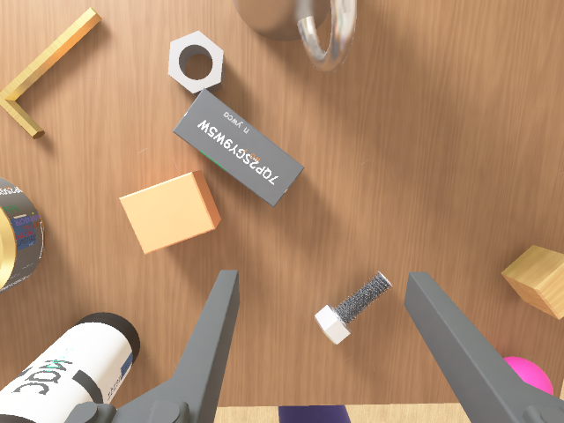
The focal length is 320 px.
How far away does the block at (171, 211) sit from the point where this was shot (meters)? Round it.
That's 0.19 m.

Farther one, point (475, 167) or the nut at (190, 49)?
My answer is point (475, 167).

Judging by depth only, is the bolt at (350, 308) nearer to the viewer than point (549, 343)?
Yes

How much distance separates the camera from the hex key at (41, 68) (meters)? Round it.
It's about 0.20 m away.

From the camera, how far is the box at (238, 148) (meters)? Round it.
That's 0.20 m.

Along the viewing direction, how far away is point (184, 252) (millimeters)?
Roughly 230 mm from the viewpoint.

